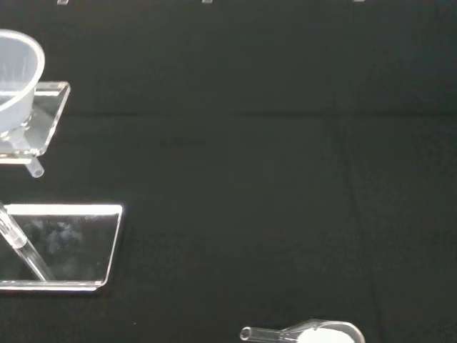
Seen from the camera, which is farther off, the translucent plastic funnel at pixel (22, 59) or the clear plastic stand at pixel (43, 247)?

the clear plastic stand

